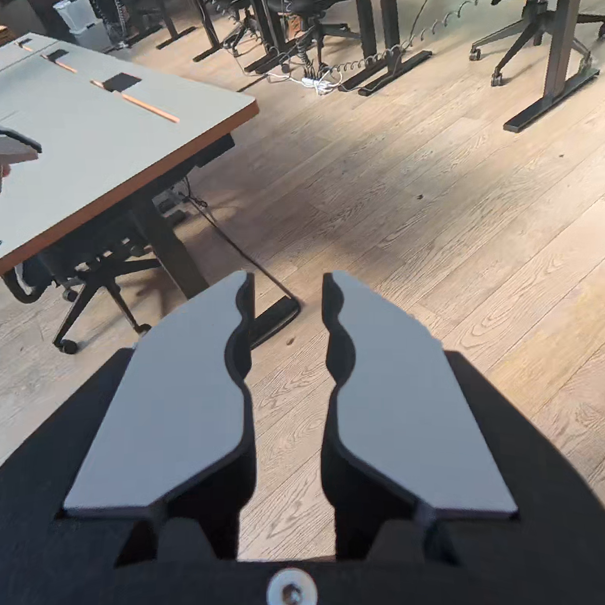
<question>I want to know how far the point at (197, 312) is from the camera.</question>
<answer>I'd say 10.5 centimeters.</answer>
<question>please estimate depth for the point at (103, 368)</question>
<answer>Roughly 8.6 centimeters.</answer>
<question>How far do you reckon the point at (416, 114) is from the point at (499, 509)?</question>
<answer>I'd say 252.3 centimeters.</answer>
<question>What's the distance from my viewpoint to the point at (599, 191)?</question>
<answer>Its depth is about 156.0 centimeters.</answer>
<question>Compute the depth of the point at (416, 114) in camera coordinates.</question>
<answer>Somewhere near 228.2 centimeters.</answer>
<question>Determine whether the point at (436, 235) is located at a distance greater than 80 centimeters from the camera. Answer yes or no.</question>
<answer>yes</answer>
